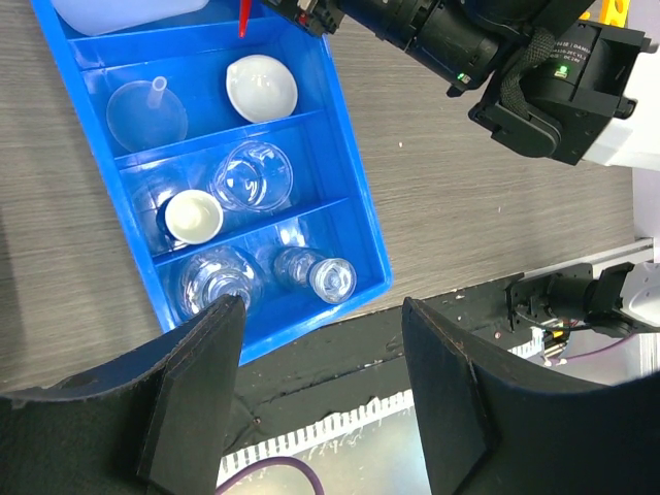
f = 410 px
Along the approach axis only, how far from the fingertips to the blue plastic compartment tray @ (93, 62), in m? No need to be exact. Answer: ~0.24 m
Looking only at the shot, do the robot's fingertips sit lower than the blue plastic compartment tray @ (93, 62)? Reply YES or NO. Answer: YES
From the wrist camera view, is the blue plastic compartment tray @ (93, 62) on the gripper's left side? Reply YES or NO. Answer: YES
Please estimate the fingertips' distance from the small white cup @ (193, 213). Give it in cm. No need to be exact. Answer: ~22 cm
